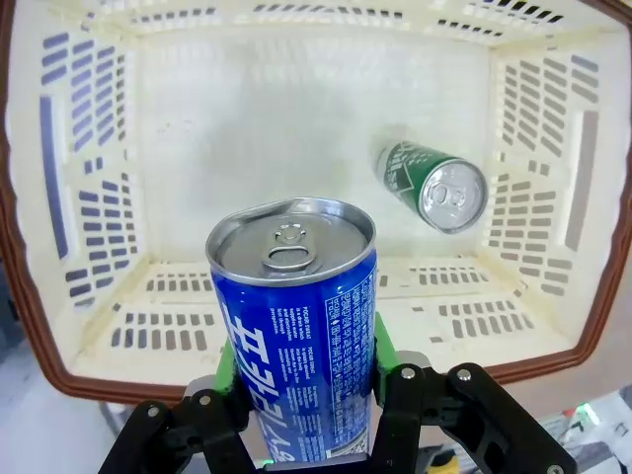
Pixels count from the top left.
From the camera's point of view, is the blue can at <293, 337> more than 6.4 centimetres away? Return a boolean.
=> true
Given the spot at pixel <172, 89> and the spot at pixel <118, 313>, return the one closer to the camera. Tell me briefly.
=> The spot at pixel <118, 313>, I think.
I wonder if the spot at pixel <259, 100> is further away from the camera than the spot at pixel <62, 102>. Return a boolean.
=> true
